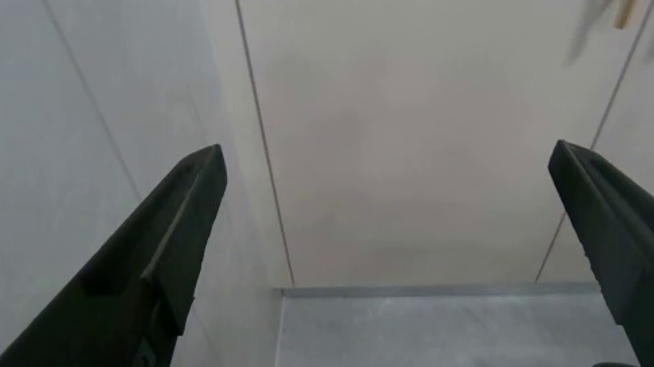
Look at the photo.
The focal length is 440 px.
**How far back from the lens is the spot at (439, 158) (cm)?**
53.6 cm

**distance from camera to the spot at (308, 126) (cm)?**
51.2 cm

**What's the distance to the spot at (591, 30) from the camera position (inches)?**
16.1 in

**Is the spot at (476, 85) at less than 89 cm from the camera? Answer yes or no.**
Yes

